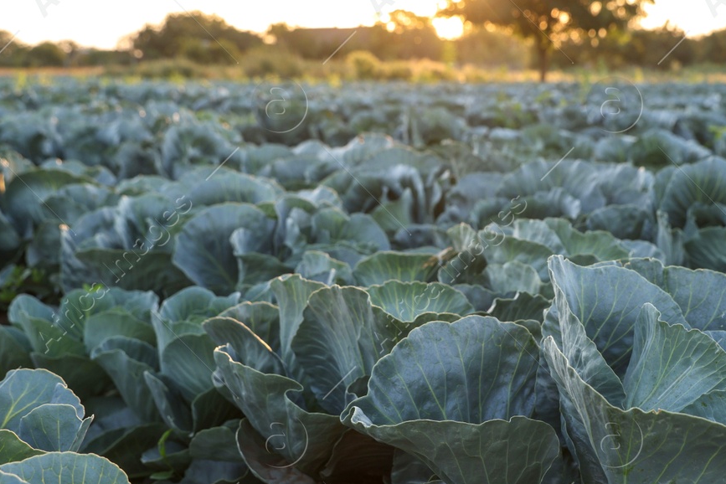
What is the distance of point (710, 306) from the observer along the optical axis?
165 cm

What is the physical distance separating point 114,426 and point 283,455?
0.78m

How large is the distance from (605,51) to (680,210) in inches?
1995

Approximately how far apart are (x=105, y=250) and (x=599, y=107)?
804 centimetres

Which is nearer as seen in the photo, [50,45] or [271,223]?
[271,223]

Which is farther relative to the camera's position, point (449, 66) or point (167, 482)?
point (449, 66)

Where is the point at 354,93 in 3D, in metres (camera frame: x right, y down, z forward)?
(-0.10, -2.10, 12.19)

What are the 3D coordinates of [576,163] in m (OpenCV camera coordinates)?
(0.95, -0.35, 3.71)

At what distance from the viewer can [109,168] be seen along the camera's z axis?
7.32m

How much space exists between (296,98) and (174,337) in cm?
835

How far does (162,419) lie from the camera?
2568 millimetres

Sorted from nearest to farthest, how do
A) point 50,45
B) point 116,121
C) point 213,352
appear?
point 213,352 → point 116,121 → point 50,45

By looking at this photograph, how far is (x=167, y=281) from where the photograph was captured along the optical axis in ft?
11.5

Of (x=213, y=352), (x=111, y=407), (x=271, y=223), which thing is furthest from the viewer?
(x=271, y=223)

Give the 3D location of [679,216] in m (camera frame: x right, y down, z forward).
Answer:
(1.25, -0.10, 3.26)

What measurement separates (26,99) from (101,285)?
421 inches

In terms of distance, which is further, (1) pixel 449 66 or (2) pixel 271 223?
(1) pixel 449 66

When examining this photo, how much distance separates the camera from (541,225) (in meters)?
2.46

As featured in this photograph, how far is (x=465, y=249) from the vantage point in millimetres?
2512

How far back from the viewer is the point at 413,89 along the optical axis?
16.1 metres

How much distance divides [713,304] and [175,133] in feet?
16.4

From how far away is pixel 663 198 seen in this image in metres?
3.23

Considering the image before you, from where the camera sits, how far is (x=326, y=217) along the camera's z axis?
319cm
